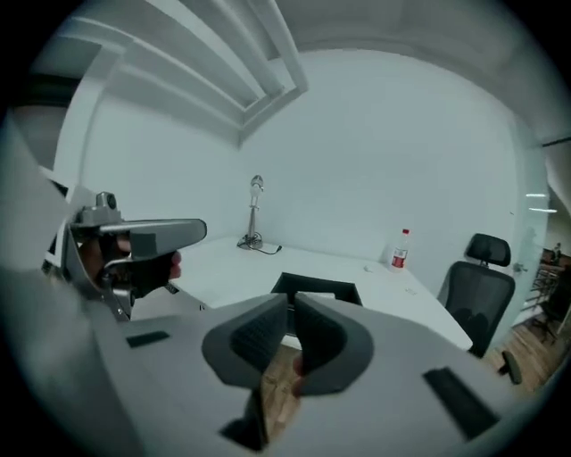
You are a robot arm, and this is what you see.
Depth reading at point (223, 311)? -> Measured from the camera, point (223, 311) is 0.066 metres away.
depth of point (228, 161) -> The distance between the lens and point (228, 161) is 0.886 metres.
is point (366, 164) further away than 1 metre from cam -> no
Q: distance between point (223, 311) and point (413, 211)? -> The actual distance between point (223, 311) and point (413, 211) is close to 0.923 metres.
